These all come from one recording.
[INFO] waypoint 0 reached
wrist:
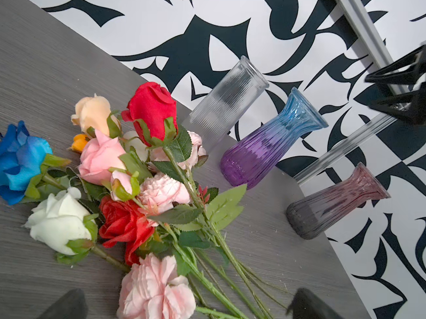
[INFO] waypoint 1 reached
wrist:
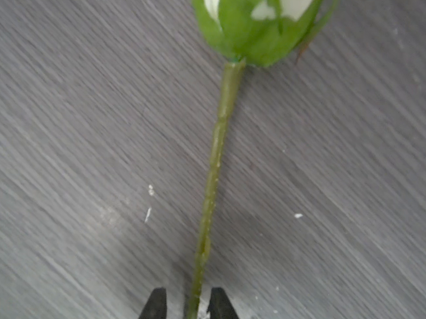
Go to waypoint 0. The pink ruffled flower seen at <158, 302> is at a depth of 199 mm.
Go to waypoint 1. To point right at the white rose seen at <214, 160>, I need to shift 14 mm to the right and 48 mm up.
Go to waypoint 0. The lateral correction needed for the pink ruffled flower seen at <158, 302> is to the left.
